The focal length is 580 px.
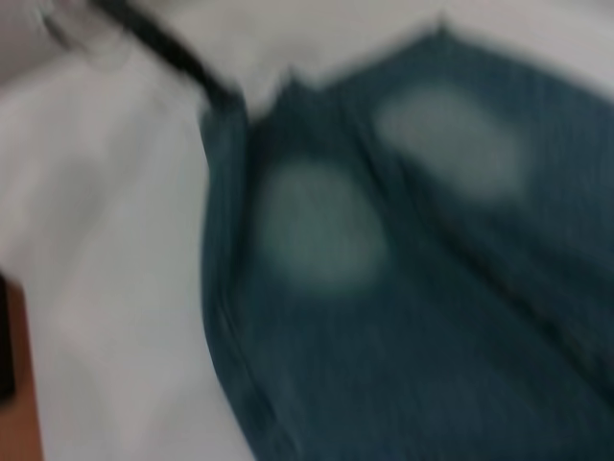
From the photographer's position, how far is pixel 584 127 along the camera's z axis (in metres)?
0.396

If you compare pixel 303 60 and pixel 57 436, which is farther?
pixel 303 60

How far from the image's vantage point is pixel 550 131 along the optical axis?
40.3cm

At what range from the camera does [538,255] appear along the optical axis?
350mm

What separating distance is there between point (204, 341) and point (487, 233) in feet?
0.646

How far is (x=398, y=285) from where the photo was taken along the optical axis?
37.1 cm

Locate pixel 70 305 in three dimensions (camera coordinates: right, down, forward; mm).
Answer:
(-184, 56, 444)

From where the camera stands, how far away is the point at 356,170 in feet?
1.449

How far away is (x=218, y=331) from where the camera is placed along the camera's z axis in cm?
38.7

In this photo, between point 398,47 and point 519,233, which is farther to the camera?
point 398,47

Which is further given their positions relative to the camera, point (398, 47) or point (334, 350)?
point (398, 47)

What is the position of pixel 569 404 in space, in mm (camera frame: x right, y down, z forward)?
(131, 88, 300)

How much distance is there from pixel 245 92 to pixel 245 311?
9.81 inches

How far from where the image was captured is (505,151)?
0.404 m

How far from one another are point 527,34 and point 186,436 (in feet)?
1.318

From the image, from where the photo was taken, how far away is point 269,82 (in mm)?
554

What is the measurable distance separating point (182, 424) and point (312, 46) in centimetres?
38.7
